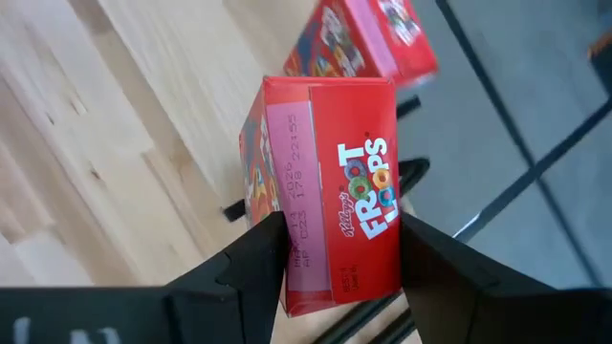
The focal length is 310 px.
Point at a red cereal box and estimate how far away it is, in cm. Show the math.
Pixel: (319, 135)
Edge pixels: (315, 78), (326, 307)
Size in the image = sqrt((326 - 315)^2 + (307 - 78)^2) = 229 px
Physical size ≈ 6.6 cm
Depth = focal length * physical size / size in the image = 310 * 6.6 / 229 = 8.9 cm
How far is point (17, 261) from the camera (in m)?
0.326
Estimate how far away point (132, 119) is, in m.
0.375
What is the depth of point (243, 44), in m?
0.275
